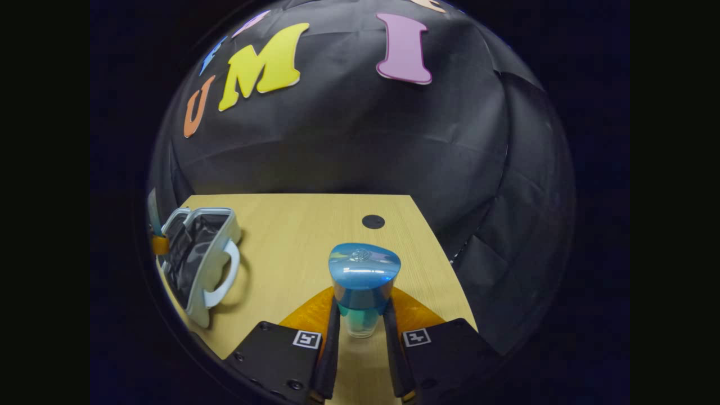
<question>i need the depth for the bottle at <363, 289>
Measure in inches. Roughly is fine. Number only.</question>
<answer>3</answer>
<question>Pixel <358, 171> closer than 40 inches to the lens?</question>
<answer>yes</answer>
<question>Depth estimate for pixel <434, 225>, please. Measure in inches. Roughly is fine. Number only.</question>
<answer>30</answer>
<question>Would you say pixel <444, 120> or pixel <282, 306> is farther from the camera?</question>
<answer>pixel <444, 120></answer>
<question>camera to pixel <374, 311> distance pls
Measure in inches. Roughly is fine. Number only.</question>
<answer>4</answer>
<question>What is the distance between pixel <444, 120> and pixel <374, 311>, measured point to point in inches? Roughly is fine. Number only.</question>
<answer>25</answer>
